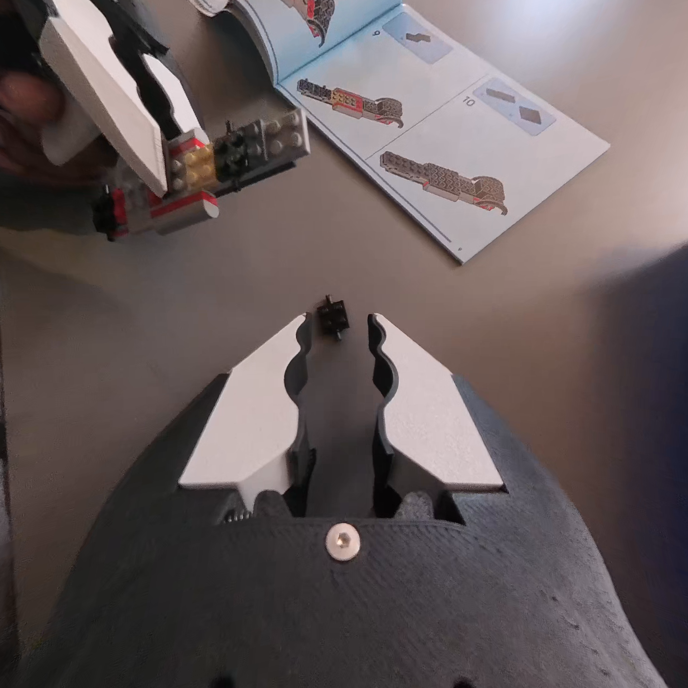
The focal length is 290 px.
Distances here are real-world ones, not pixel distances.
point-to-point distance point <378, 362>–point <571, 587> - 7 centimeters.
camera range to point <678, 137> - 18 centimeters.
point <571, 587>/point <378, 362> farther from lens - Point <378, 362>.
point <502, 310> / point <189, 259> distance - 19 centimeters.
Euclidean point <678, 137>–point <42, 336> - 41 centimeters.
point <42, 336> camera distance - 18 centimeters.
